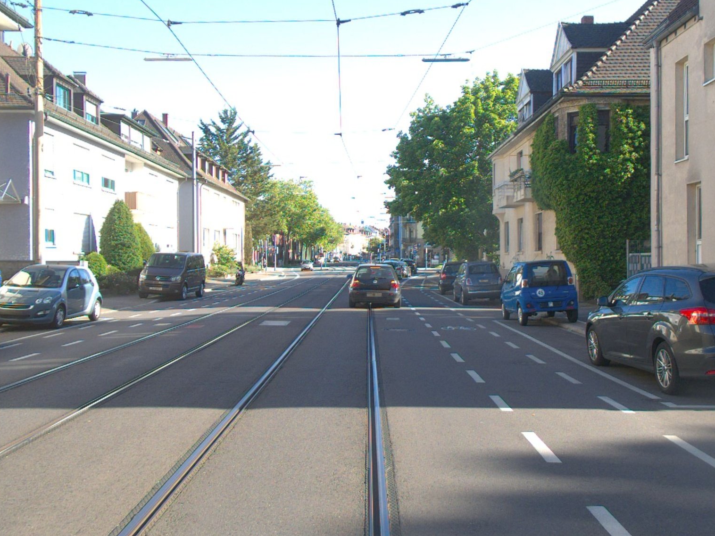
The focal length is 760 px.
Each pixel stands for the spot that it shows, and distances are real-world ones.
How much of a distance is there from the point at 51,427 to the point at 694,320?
6.85m

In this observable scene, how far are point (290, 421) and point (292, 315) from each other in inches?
555

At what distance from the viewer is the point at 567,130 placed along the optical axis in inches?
1044

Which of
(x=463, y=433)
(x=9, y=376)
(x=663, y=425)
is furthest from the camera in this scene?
(x=9, y=376)

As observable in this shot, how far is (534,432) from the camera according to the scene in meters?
6.89

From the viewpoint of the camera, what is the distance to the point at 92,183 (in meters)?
37.0

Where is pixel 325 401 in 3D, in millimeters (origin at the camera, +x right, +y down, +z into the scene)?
(-349, 1399, 8394)

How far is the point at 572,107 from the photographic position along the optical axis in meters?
26.2

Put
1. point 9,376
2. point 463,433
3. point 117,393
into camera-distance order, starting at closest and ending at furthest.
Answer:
point 463,433 < point 117,393 < point 9,376

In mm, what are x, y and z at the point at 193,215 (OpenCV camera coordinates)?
(-12819, -3934, 60237)

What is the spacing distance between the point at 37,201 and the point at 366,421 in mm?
27018

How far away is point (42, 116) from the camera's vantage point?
87.3ft

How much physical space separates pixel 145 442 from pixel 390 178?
1641 inches

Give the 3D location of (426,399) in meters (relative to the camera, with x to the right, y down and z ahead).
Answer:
(0.76, 1.40, 8.43)

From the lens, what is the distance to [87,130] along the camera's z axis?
34804 mm

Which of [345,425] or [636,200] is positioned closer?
[345,425]

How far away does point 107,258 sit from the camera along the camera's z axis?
3572 centimetres

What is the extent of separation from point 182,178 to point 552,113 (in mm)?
32476

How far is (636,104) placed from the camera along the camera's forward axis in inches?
1030

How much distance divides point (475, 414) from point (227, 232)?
6569 cm

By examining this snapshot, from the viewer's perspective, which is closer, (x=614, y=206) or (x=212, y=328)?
(x=212, y=328)

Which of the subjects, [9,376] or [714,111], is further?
[714,111]

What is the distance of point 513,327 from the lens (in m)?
17.7
